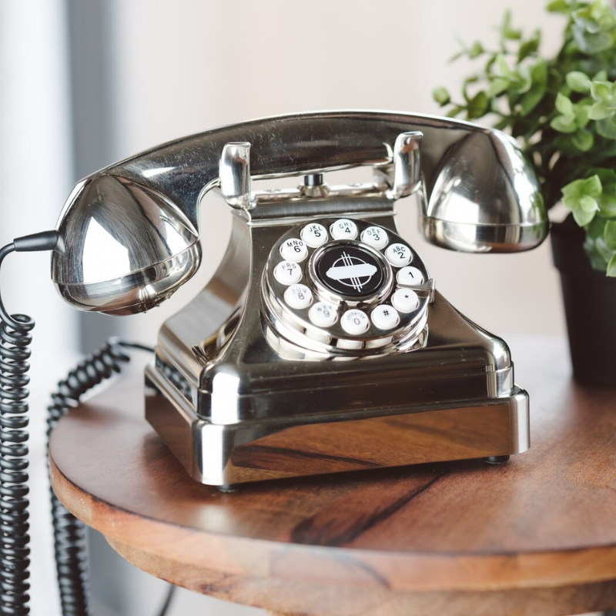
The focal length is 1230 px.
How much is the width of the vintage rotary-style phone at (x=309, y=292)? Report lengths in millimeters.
213 millimeters
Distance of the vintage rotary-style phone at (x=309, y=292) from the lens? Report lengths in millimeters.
564 millimeters
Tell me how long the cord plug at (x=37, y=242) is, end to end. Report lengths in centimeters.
2.1 centimeters
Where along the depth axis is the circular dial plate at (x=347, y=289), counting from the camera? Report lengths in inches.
22.3 inches
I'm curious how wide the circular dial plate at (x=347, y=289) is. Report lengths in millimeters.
76 millimeters
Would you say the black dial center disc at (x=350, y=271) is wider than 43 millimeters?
Nope
